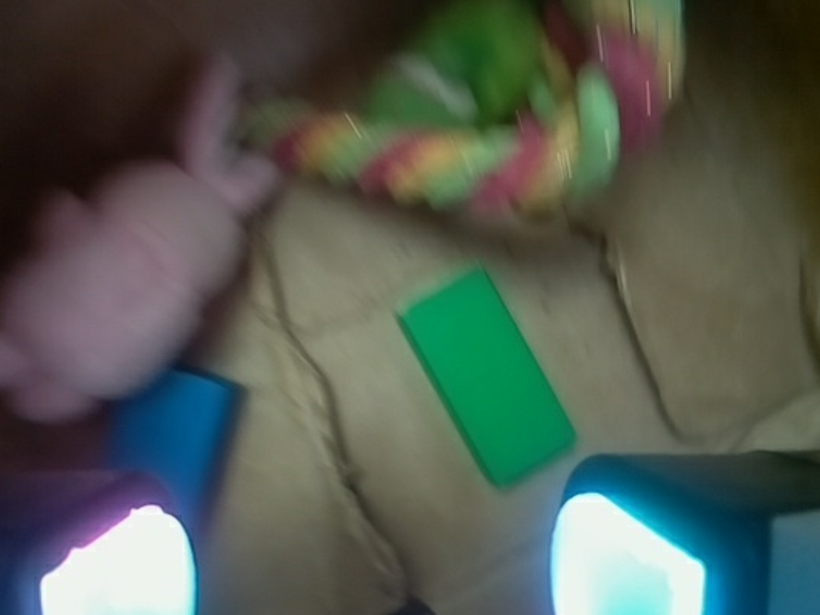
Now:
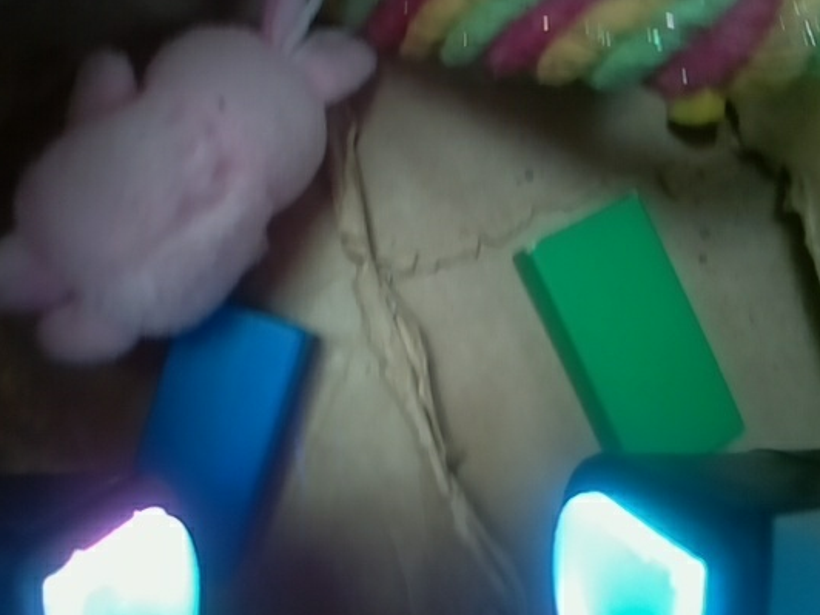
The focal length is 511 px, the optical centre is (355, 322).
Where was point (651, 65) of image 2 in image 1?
[464, 198]
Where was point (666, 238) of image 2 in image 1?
[513, 295]
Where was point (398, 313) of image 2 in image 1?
[306, 366]
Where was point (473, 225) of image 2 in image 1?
[363, 291]
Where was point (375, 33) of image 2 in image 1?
[278, 158]
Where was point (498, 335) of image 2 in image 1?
[386, 377]
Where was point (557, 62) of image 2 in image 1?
[400, 188]
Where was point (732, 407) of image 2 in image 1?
[562, 427]
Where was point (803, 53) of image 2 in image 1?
[563, 188]
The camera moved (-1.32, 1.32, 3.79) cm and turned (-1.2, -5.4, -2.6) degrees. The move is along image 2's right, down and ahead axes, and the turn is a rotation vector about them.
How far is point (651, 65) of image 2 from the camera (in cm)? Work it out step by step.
Match in image 1: (464, 198)
Lens distortion: too large to triangulate
Estimated depth ≈ 8.8 cm
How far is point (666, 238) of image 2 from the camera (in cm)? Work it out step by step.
Match in image 1: (513, 295)
Lens distortion: too large to triangulate
Estimated depth ≈ 13.9 cm
